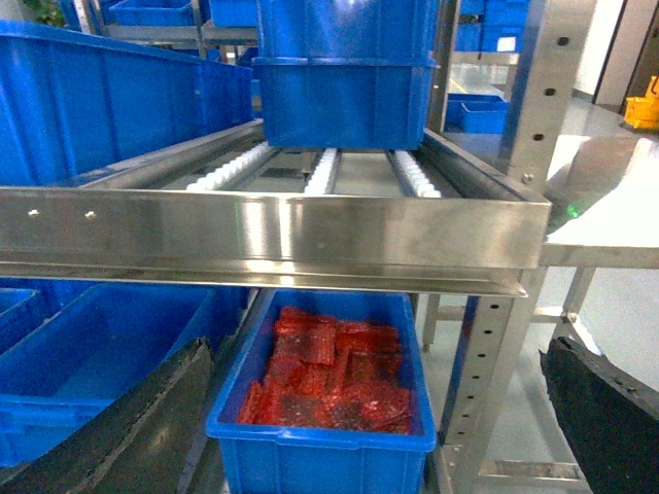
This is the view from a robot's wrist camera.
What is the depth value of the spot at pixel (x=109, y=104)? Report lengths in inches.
~20.9in
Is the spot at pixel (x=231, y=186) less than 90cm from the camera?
Yes
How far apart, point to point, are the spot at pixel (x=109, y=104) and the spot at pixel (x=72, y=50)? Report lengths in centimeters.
~8.4cm
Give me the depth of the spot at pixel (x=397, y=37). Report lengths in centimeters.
~76.1cm
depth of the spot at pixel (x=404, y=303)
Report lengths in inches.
~39.3in
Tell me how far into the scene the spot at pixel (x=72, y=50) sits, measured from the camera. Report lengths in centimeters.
~45.2cm
